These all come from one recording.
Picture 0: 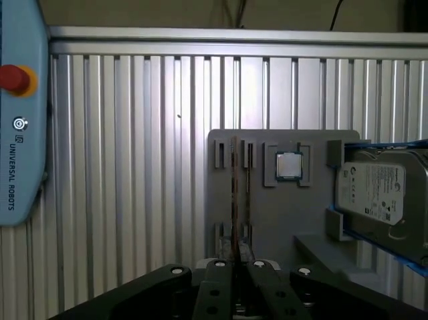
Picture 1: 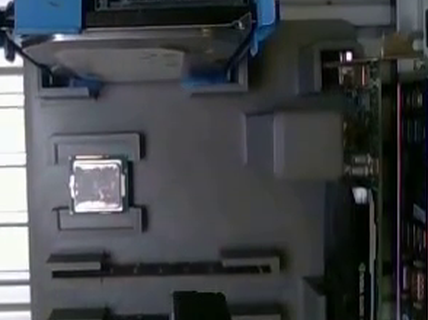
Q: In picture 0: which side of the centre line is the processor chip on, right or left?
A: right
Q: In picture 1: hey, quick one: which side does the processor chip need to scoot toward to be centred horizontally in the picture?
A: right
